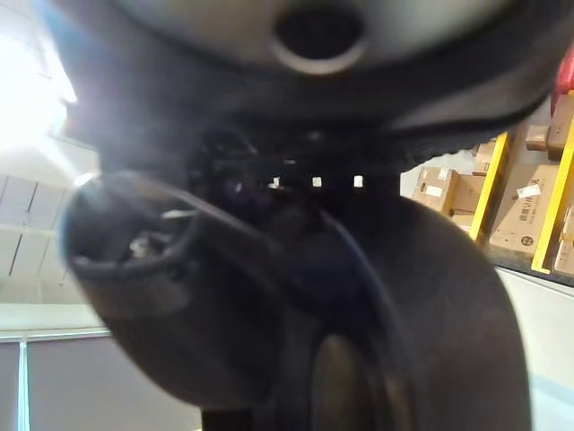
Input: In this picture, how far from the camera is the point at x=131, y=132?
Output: 5.3cm
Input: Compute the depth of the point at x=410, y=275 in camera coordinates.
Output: 6.1cm
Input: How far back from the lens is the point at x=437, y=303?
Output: 6.1cm
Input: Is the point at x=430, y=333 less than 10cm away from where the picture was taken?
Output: yes
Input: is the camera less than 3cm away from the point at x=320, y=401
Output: no
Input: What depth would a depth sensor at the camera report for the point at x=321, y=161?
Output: 6.2cm
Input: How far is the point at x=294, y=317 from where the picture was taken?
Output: 5.8cm
